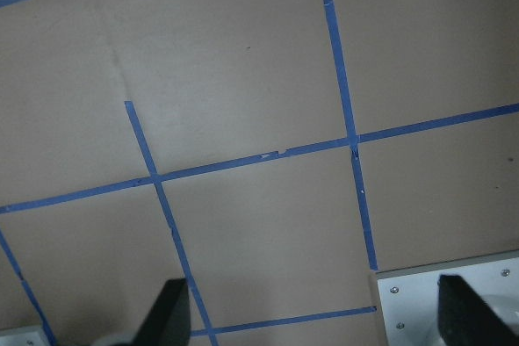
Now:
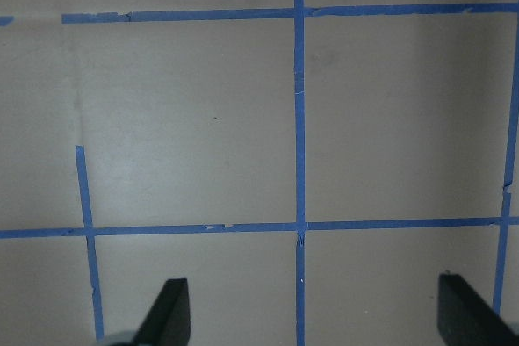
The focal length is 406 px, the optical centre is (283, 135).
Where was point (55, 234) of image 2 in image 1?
[127, 186]
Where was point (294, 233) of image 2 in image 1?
[347, 147]
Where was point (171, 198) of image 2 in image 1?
[223, 134]
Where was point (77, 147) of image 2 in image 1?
[126, 102]
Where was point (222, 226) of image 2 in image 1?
[276, 152]
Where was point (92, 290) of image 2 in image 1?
[171, 230]
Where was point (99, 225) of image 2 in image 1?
[163, 171]
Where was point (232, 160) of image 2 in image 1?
[273, 87]
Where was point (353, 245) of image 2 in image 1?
[409, 149]
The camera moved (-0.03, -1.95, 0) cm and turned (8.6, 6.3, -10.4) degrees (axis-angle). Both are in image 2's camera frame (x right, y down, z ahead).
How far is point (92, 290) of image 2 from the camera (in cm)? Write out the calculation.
Same point in image 1: (171, 230)
Lens distortion: small
With the camera's turn undone = (171, 230) rotated by (-8.6, -6.3, 10.4) degrees = (92, 274)
Parallax in y = 274 - 290 = -16 px
Pixels from centre = 274 - 135 = 139 px
Depth = (focal length * move down - pixels from centre * move ahead) / parallax = (406 * (-1.95) - 139 * 0) / (-16) = (-791.7 - 0) / (-16) = -791.7 / (-16) = 49.5 cm
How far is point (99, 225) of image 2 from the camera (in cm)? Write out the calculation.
Same point in image 1: (163, 171)
Lens distortion: small
With the camera's turn undone = (163, 171) rotated by (-8.6, -6.3, 10.4) degrees = (99, 208)
Parallax in y = 208 - 225 = -17 px
Pixels from centre = 208 - 135 = 73 px
Depth = (focal length * move down - pixels from centre * move ahead) / parallax = (406 * (-1.95) - 73 * 0) / (-17) = (-791.7 - 0) / (-17) = -791.7 / (-17) = 46.6 cm
